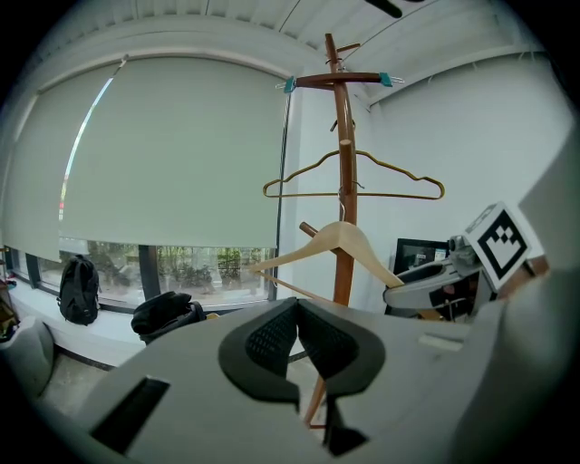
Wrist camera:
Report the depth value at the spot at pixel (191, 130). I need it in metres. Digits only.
0.650

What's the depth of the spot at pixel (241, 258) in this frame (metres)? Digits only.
1.032

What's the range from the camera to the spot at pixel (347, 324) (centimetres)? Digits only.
6.1

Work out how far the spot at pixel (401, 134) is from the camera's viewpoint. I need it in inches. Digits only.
40.5

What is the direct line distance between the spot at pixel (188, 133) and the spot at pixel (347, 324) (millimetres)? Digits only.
1136

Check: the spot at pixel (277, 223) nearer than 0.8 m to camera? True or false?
false

